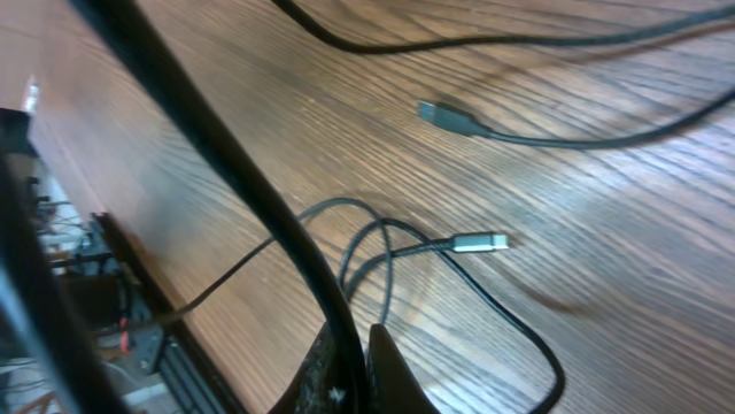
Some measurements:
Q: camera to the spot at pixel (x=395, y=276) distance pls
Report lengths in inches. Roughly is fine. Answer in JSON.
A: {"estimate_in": 10}
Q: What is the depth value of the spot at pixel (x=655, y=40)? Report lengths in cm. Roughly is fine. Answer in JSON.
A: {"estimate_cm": 18}
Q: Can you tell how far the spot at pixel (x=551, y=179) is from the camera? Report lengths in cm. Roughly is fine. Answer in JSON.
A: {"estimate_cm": 20}
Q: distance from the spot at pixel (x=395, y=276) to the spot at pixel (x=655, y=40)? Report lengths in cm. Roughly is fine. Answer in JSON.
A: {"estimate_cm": 19}
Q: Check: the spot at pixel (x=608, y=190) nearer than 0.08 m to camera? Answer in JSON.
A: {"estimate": false}
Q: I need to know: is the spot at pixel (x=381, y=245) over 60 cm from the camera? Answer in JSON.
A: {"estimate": false}
